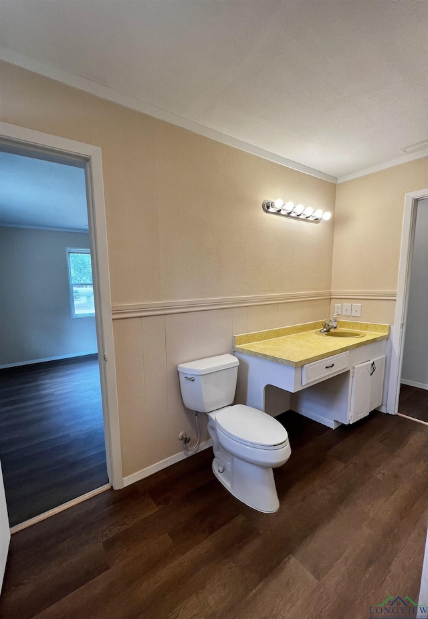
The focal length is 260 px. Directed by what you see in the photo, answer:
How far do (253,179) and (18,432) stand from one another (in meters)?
2.93

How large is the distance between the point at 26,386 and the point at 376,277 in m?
4.30

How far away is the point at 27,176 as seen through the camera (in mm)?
2379

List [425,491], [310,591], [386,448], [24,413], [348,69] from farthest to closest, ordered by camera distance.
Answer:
[24,413], [386,448], [425,491], [348,69], [310,591]

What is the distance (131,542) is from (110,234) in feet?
5.30

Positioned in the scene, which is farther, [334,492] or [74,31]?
[334,492]

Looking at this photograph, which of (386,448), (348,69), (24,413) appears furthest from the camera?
(24,413)

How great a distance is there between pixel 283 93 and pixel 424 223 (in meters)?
2.46

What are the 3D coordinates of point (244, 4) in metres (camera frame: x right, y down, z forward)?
(0.11, -1.15, 0.98)

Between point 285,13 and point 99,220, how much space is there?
47.4 inches

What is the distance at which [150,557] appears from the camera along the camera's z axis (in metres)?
1.24

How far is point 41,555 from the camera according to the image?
1253mm

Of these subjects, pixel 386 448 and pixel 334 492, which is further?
pixel 386 448

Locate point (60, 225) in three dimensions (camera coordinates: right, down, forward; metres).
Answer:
(-2.55, -1.40, 4.35)

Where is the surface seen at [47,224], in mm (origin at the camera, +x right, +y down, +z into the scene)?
(-2707, -1378, 4254)

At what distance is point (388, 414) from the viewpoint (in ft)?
8.17

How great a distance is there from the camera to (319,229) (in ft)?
8.50

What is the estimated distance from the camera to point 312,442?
6.93ft

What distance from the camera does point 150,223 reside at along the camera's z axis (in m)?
1.62

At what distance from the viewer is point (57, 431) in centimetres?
231

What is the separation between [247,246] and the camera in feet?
6.84

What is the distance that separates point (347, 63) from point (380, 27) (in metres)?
0.18

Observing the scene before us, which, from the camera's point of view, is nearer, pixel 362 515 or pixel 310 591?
pixel 310 591
